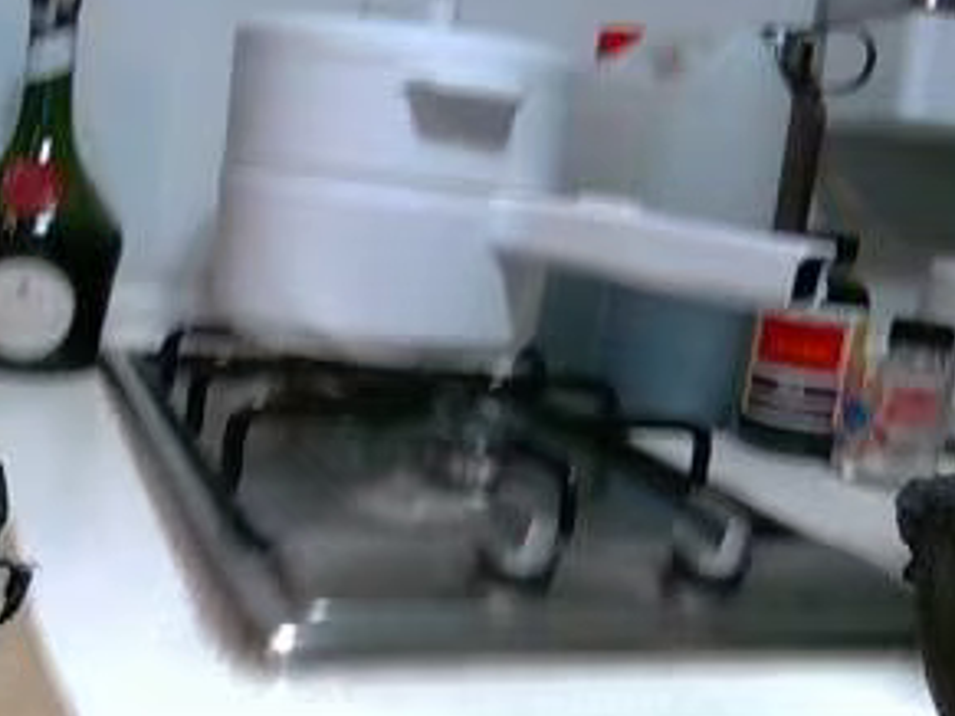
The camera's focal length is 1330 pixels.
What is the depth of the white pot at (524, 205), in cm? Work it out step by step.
Physical size ~ 16.4 cm
Endpoints: (510, 353), (541, 46)
Size in the image = sqrt((541 - 510)**2 + (353 - 46)**2) = 309 px
Depth = focal length * physical size / size in the image = 1330 * 16.4 / 309 = 70.6 cm
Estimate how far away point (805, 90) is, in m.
0.837
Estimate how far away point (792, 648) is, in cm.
47.5
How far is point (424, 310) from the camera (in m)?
0.681
